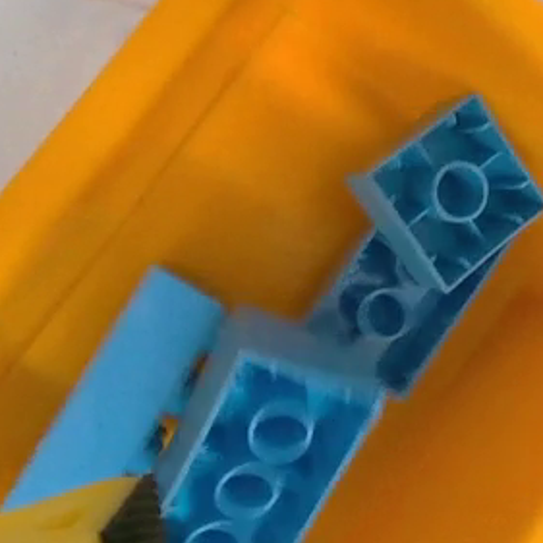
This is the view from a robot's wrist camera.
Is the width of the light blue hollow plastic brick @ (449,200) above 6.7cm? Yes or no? No.
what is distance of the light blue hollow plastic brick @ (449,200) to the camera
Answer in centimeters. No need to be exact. 17cm.
